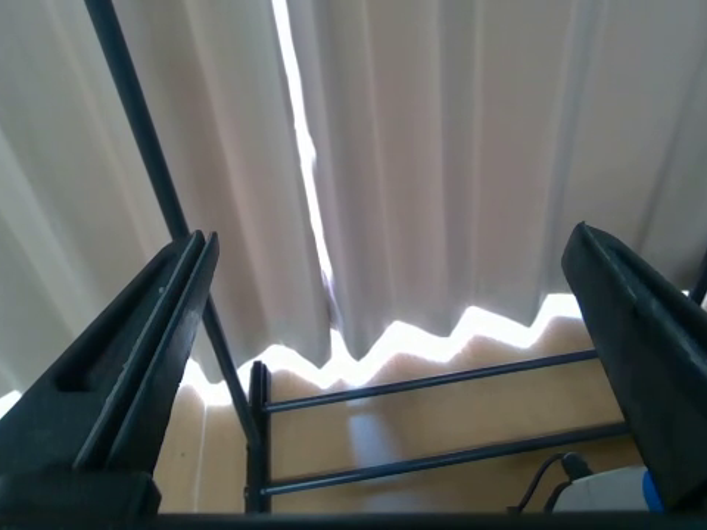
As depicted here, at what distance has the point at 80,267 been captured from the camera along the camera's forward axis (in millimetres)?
813

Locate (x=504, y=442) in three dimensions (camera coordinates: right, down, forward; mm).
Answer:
(263, 311, 849)

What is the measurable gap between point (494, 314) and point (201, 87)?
0.717 meters

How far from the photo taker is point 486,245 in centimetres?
92.9

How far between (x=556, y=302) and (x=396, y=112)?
583 mm

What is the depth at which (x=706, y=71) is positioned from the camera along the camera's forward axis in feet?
2.480

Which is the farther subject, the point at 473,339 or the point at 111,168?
the point at 473,339

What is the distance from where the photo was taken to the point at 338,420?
920mm

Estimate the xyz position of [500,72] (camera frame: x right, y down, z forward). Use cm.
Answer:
(21.8, -28.9, 72.6)

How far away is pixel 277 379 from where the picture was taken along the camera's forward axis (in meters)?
1.015

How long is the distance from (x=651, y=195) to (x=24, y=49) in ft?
3.349

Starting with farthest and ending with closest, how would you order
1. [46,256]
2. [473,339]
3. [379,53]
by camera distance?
1. [473,339]
2. [46,256]
3. [379,53]

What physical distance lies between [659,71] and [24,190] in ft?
3.208

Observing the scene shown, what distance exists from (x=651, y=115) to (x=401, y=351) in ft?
2.052

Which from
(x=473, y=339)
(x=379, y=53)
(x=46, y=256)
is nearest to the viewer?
(x=379, y=53)

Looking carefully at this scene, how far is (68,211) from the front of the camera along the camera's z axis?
2.463 feet

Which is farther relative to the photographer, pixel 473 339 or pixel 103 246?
pixel 473 339

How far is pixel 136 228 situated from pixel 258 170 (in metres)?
0.250

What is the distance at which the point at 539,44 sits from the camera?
2.259 ft

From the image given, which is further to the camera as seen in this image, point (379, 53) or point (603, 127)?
point (603, 127)

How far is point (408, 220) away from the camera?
860 mm

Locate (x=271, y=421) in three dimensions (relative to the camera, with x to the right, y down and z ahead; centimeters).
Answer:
(-16.0, 30.3, 93.7)

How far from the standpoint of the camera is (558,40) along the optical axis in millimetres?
679
